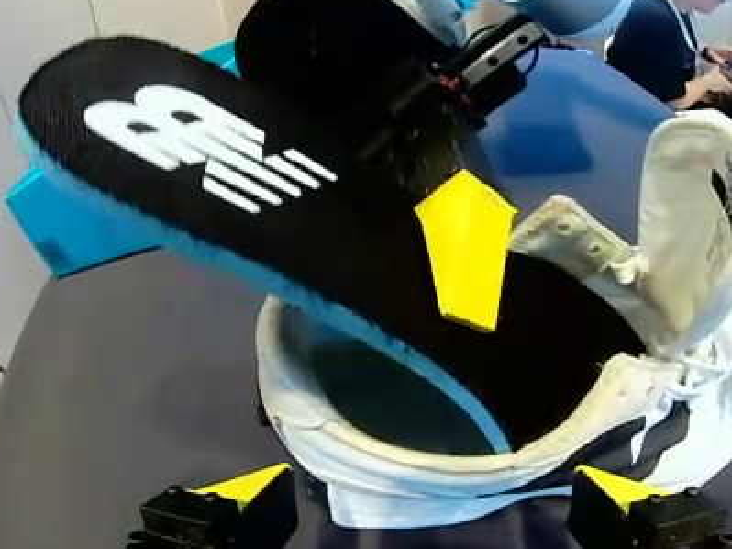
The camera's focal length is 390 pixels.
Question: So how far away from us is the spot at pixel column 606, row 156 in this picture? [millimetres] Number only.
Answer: 371

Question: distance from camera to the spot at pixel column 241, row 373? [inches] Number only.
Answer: 9.7

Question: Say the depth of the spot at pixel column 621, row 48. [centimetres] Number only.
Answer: 90.2

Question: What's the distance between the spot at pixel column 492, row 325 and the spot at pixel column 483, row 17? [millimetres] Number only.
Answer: 2241

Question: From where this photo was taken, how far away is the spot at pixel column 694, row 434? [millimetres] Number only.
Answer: 113

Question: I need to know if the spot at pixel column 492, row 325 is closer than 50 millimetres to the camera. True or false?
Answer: false

